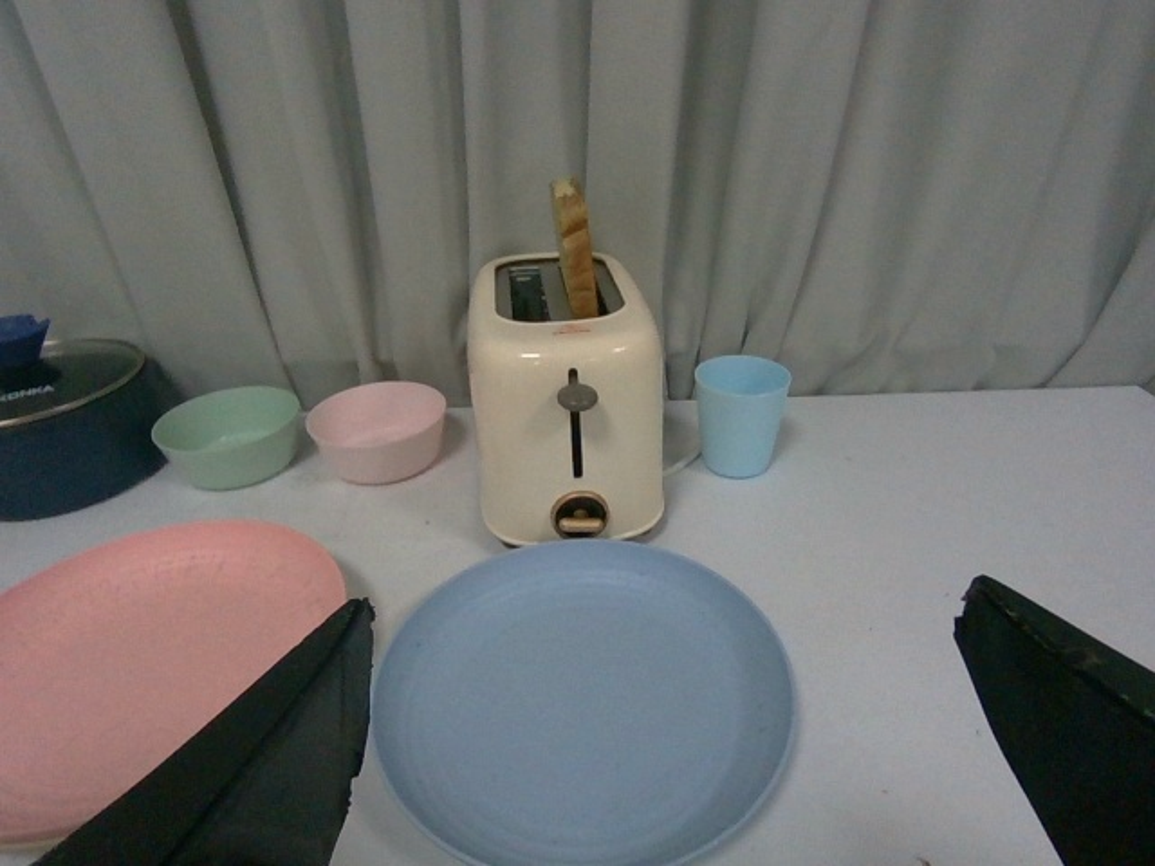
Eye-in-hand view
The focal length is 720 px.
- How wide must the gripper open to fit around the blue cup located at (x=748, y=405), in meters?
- It measures about 0.066 meters.
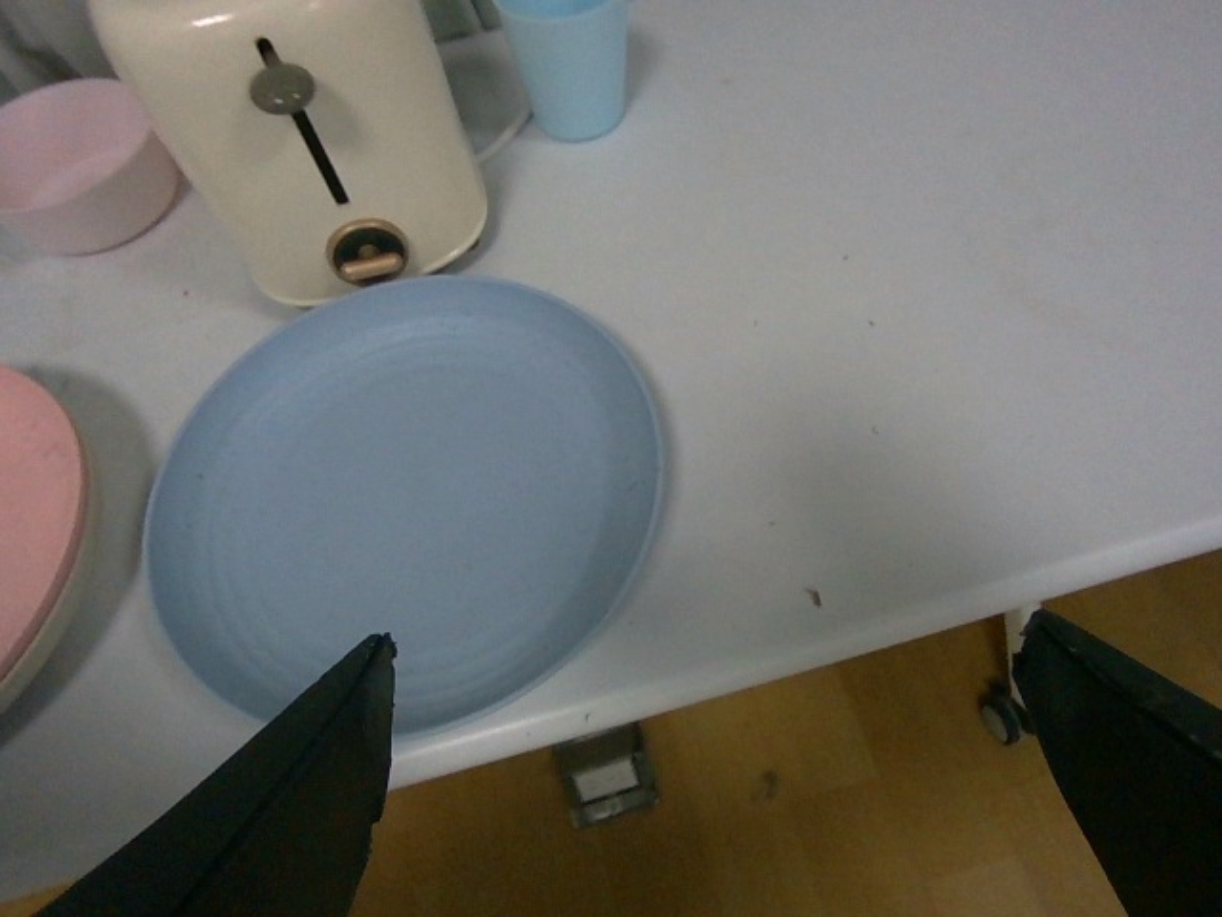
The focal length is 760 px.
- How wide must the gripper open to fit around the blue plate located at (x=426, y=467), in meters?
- It measures about 0.221 meters.
